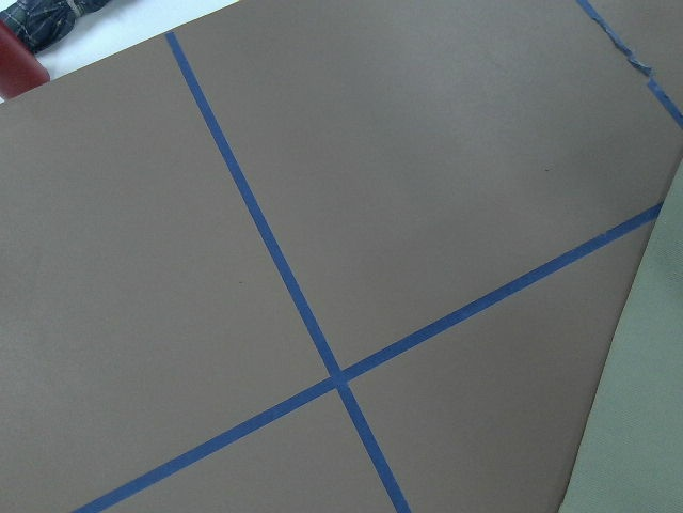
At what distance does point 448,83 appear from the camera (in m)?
0.493

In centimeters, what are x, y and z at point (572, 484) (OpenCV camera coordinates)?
(17.7, 17.3, 38.0)

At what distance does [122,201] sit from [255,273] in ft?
0.486

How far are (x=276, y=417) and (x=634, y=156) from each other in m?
0.400

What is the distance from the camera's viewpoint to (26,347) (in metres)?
0.427

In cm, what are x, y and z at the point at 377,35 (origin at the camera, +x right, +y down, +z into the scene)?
(3.6, -23.1, 51.3)

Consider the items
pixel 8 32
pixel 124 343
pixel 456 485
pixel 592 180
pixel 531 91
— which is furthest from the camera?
pixel 8 32

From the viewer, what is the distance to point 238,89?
0.499 meters

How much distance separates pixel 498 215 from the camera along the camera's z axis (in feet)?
1.473

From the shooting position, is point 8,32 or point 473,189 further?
point 8,32

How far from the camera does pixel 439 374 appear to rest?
0.409 meters

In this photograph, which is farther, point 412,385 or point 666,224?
point 666,224

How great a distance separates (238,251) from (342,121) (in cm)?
16.2

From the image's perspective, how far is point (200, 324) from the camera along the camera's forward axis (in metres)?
0.428

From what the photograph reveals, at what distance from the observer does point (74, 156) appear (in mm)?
483

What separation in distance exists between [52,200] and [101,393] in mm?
192

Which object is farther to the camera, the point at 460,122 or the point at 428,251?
the point at 460,122

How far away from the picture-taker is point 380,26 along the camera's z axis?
51.7 cm

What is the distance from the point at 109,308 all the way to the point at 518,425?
35.8cm

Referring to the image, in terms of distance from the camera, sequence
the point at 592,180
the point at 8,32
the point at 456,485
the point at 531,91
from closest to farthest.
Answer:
the point at 456,485 → the point at 592,180 → the point at 531,91 → the point at 8,32

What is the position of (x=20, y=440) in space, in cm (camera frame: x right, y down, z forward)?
(-26.3, 14.8, 40.4)

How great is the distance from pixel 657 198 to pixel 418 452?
0.312 m

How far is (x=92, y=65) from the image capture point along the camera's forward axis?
0.514 metres
